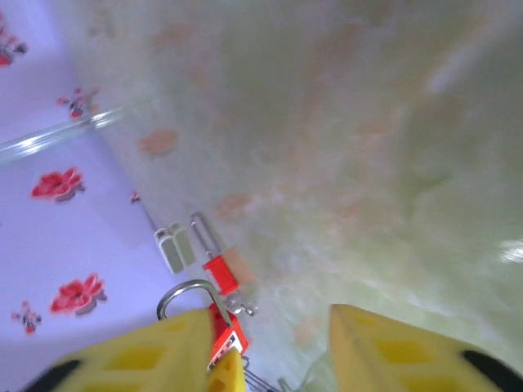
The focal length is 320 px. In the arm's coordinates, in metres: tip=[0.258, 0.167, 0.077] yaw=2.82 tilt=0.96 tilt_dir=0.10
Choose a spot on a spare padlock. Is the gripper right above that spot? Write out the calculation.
Spare padlock: at (218, 273)
Where the gripper would land: (410, 210)
Offset right in the picture ~ -0.168 m
Offset up in the picture ~ -0.238 m
Picture right, in the arm's axes = (cos(yaw), sin(yaw)) = (cos(2.82), sin(2.82)) = (-0.949, 0.316)
Picture up, in the arm's axes = (-sin(yaw), cos(yaw)) = (-0.316, -0.949)
Move = offset right * picture right + offset up * picture up = -0.168 * (-0.949, 0.316) + (-0.238) * (-0.316, -0.949) = (0.235, 0.173) m
New position = tip + move = (0.258, 0.167) + (0.235, 0.173) = (0.493, 0.340) m
Length of the move = sqrt(0.235**2 + 0.173**2) = 0.292 m
Lined up (within 0.02 m)? 0.292 >= 0.02, so no
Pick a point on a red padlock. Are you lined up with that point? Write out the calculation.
Red padlock: at (222, 347)
Where the gripper would land: (410, 210)
Offset right in the picture ~ -0.042 m
Offset up in the picture ~ -0.104 m
Picture right, in the arm's axes = (cos(yaw), sin(yaw)) = (cos(2.82), sin(2.82)) = (-0.949, 0.316)
Picture up, in the arm's axes = (-sin(yaw), cos(yaw)) = (-0.316, -0.949)
Move = offset right * picture right + offset up * picture up = -0.042 * (-0.949, 0.316) + (-0.104) * (-0.316, -0.949) = (0.073, 0.085) m
New position = tip + move = (0.258, 0.167) + (0.073, 0.085) = (0.331, 0.252) m
Length of the move = sqrt(0.073**2 + 0.085**2) = 0.112 m
Lined up (within 0.02 m)? 0.112 >= 0.02, so no
